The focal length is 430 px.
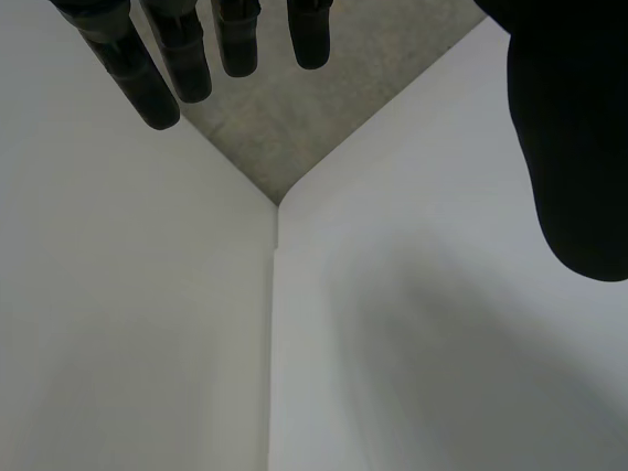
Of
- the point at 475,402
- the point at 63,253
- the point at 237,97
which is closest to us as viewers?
the point at 475,402

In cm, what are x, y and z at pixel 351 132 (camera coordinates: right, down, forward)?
(5.5, -14.9, 62.5)

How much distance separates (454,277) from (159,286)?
0.756 feet

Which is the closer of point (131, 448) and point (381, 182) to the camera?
point (131, 448)

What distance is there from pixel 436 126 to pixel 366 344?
9.88 inches

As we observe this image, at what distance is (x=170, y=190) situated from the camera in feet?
1.470

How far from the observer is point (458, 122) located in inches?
16.64

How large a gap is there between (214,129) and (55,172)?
0.966 ft

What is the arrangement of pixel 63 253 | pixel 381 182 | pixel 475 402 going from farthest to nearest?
pixel 381 182, pixel 63 253, pixel 475 402

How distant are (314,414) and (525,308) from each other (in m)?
0.167

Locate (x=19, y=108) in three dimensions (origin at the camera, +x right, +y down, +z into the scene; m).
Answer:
(-0.234, -0.101, 0.344)

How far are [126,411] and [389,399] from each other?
0.164m

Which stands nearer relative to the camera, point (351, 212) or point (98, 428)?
point (98, 428)

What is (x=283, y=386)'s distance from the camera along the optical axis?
1.202 ft

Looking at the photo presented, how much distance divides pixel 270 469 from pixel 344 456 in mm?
74

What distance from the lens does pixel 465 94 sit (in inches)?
17.78

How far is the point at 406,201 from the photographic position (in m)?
0.398

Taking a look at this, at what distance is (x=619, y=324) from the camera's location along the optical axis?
201 millimetres

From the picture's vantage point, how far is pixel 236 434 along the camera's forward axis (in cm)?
33.6

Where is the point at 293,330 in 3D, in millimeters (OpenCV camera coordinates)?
(-19, 89, 407)

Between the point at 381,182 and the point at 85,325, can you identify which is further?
the point at 381,182

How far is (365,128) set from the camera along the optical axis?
22.94 inches

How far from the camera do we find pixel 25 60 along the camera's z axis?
38.5cm
